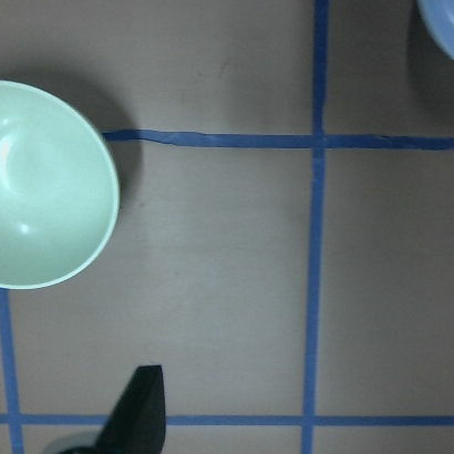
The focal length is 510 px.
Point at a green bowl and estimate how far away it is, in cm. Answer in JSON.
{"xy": [20, 185], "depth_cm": 37.1}
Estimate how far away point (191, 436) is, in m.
0.435
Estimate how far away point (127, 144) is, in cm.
37.9
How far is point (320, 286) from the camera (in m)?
0.411
